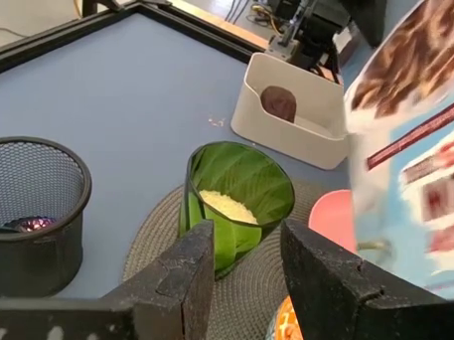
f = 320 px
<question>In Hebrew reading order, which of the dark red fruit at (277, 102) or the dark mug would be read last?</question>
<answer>The dark mug</answer>
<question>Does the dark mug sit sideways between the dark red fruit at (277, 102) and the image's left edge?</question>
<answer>Yes</answer>
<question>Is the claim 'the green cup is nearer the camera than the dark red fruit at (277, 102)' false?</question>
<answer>No</answer>
